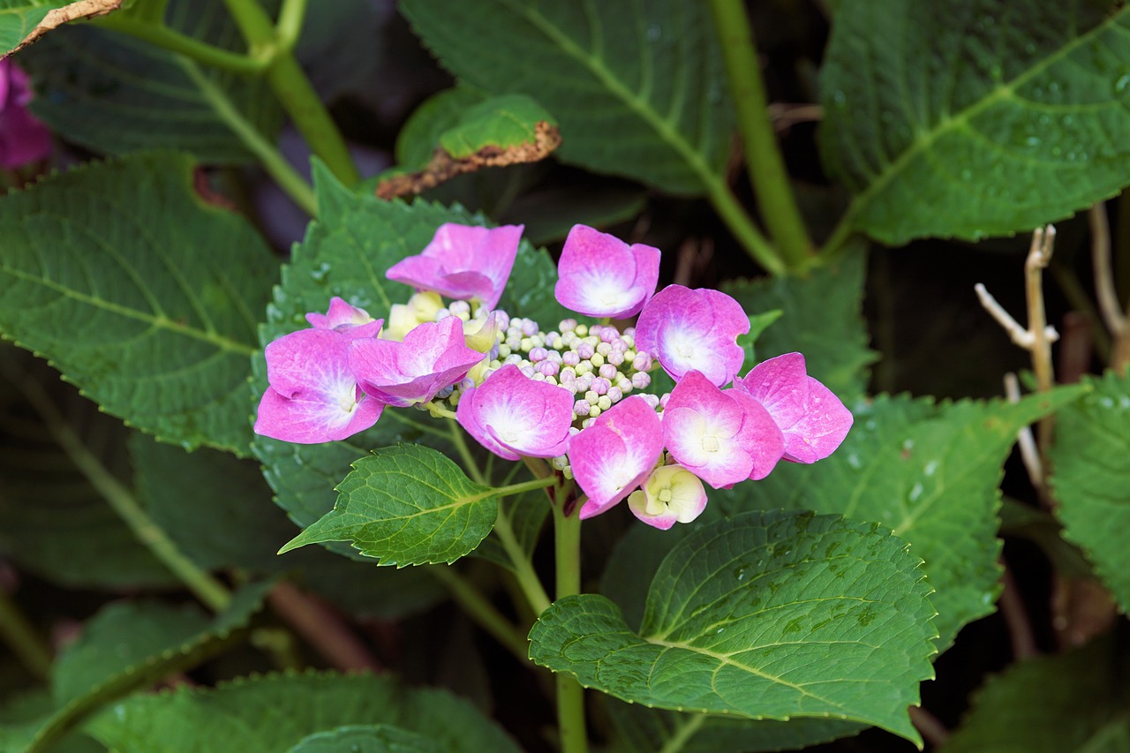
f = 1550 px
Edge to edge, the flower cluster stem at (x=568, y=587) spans 5 mm.
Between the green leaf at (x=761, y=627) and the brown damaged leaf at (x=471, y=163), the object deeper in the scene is the brown damaged leaf.
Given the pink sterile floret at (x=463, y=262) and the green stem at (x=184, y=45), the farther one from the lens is the green stem.
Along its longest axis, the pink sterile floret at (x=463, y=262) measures 29 mm.
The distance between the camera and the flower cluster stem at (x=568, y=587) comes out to 348 mm.
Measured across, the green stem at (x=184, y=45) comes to 5 mm.
